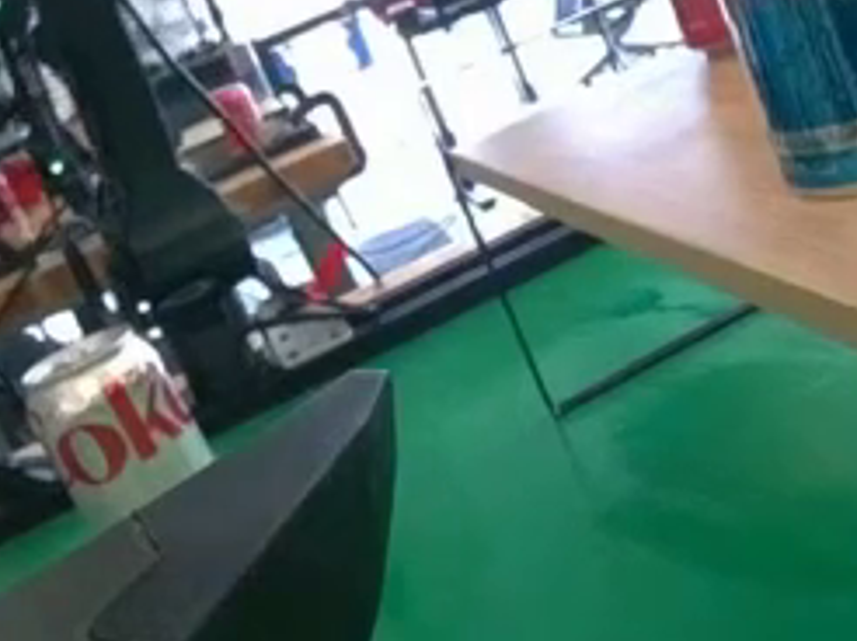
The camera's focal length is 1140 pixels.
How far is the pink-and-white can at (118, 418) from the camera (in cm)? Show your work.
Actual size ~ 6.9 cm
Edges: (49, 457), (174, 388)
Apparent size = sqrt((174 - 49)**2 + (457 - 388)**2) = 143 px
Depth = focal length * actual size / apparent size = 1140 * 6.9 / 143 = 55.0 cm
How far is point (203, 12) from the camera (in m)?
3.06
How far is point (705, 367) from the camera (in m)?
0.59
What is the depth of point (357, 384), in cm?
10.2
